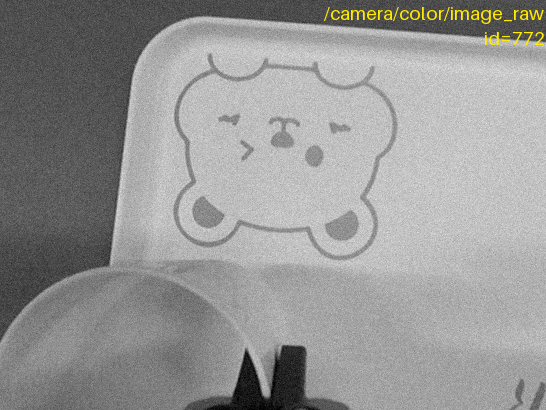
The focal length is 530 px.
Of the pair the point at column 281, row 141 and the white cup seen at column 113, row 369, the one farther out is the point at column 281, row 141.
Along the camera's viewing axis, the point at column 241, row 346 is 226mm out.
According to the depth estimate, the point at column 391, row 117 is 243mm from the camera.
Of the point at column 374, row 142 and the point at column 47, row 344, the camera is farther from the point at column 374, row 142.
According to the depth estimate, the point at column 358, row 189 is 243mm from the camera.
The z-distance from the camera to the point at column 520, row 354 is 229mm.
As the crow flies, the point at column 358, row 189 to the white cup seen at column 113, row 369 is 126mm.
